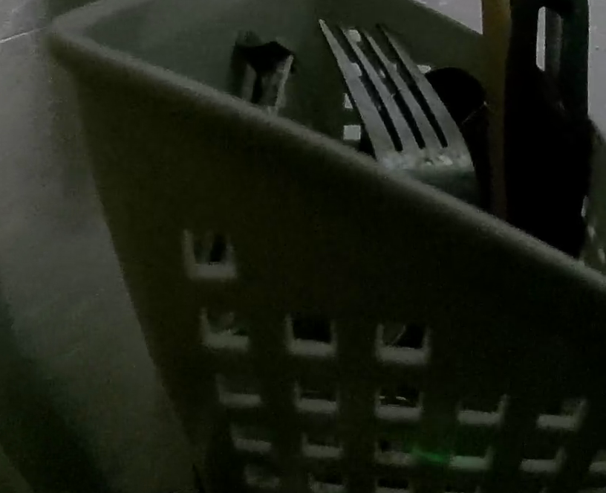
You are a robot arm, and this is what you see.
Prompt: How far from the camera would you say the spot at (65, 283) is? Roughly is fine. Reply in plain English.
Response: In camera coordinates, the spot at (65, 283) has a depth of 19 inches.

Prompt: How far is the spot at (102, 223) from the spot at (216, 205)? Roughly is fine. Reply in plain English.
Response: Taking depth into account, the spot at (102, 223) and the spot at (216, 205) are 17 inches apart.

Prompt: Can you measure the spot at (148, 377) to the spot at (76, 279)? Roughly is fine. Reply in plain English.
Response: The vector from the spot at (148, 377) to the spot at (76, 279) has a length of 5 inches.

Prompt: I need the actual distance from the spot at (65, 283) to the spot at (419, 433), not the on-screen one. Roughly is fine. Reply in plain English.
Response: Taking depth into account, the spot at (65, 283) and the spot at (419, 433) are 18 inches apart.

